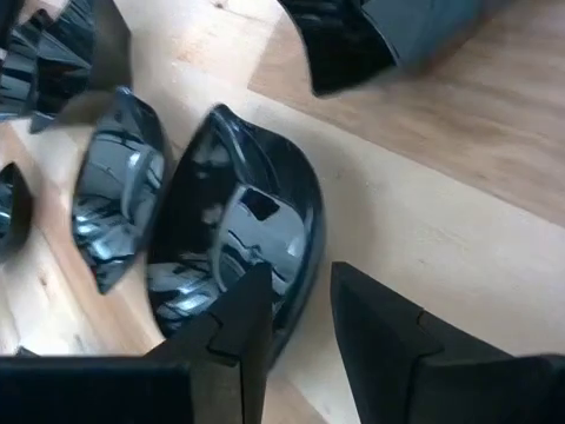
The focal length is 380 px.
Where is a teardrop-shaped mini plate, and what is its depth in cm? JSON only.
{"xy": [123, 170], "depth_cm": 20.0}
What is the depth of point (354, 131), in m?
0.141
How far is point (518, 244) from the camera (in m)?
0.103
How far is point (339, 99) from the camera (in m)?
0.147
